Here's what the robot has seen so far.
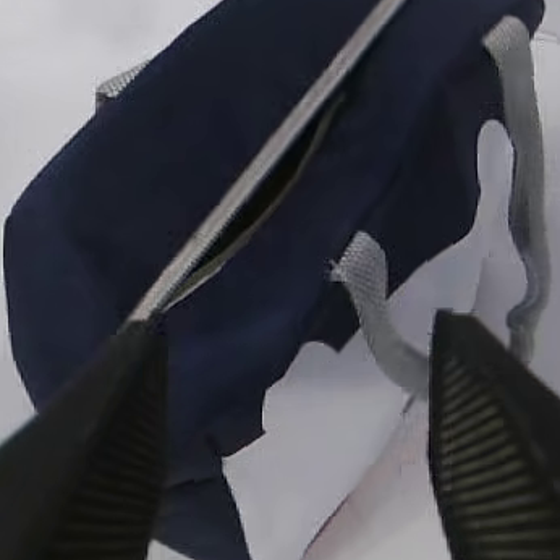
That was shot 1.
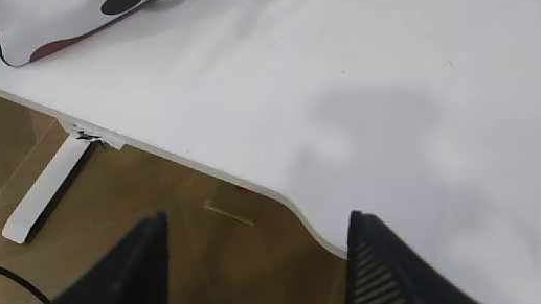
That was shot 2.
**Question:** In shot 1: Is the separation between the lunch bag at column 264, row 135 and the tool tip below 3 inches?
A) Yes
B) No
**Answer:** B) No

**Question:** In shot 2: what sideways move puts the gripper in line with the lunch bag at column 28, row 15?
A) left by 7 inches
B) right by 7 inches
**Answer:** A) left by 7 inches

